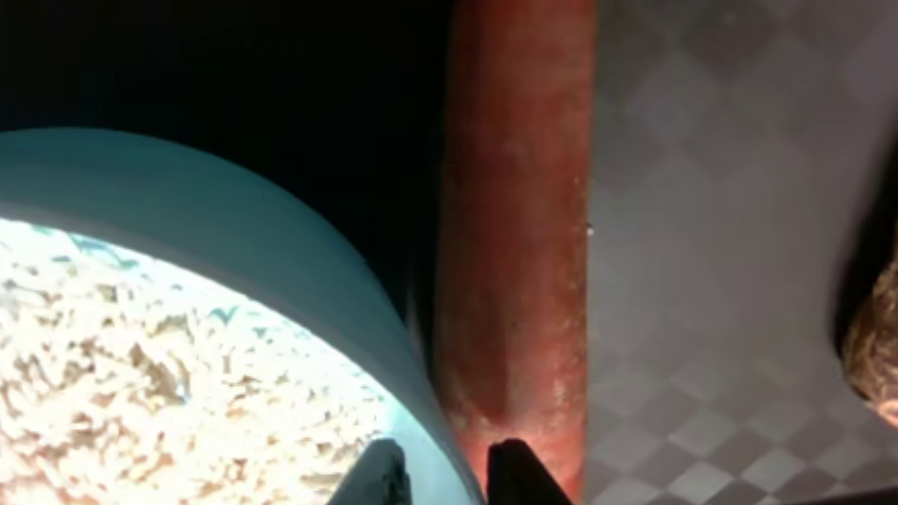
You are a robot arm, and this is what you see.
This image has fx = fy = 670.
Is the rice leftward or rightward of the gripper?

Left.

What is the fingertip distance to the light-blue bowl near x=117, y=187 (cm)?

5.8 centimeters.

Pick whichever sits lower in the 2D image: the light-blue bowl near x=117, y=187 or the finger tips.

The finger tips.

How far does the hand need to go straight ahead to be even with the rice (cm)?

1.3 centimeters.

